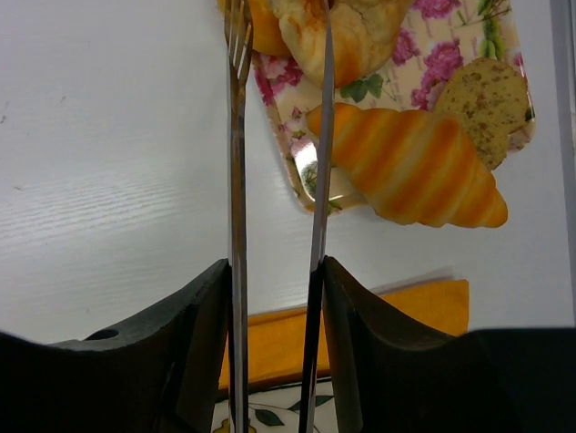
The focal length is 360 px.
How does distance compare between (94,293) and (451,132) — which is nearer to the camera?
(451,132)

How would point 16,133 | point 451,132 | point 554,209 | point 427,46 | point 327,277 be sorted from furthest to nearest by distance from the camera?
point 554,209 → point 427,46 → point 16,133 → point 451,132 → point 327,277

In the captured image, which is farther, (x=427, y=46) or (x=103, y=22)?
(x=427, y=46)

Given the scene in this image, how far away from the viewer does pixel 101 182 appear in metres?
0.268

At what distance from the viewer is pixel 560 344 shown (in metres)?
0.033

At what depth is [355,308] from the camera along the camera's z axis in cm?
8.9

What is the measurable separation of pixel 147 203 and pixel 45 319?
11.8cm

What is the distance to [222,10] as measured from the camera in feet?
0.861

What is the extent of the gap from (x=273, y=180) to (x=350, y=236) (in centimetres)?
7.8

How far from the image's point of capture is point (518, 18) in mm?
299

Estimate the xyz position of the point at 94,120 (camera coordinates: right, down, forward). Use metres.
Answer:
(-0.142, -0.070, 0.263)

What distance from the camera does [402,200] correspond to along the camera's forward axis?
0.237 metres

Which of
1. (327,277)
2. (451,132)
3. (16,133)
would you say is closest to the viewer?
(327,277)

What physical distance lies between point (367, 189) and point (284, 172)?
69mm

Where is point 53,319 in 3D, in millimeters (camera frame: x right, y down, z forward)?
(-180, 79, 272)

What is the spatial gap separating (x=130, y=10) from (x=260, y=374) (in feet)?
0.960

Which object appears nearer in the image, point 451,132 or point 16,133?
point 451,132

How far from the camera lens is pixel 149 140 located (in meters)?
0.269

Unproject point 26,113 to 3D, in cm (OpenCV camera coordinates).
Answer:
(-18.8, -7.4, 25.7)

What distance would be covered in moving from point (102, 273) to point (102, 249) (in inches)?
0.72

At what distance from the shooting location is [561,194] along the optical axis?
319 mm

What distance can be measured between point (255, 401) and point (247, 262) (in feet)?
0.364

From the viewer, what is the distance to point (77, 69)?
25.8 cm
